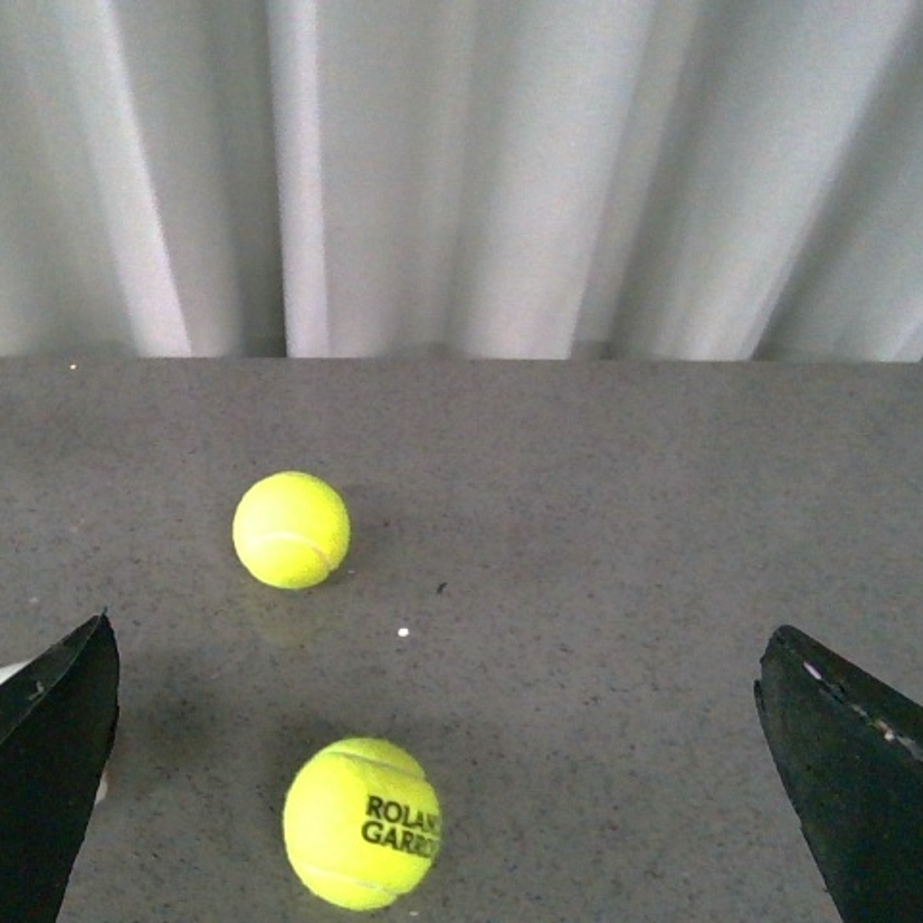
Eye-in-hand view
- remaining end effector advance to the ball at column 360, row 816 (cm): 11.8
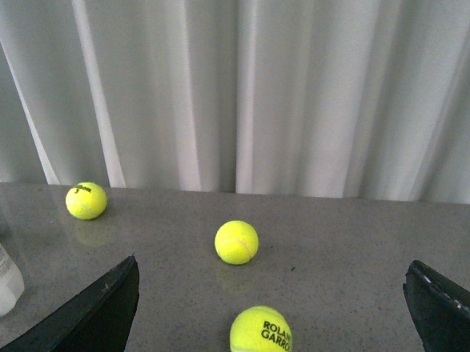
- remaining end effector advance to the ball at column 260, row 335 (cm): 13.4
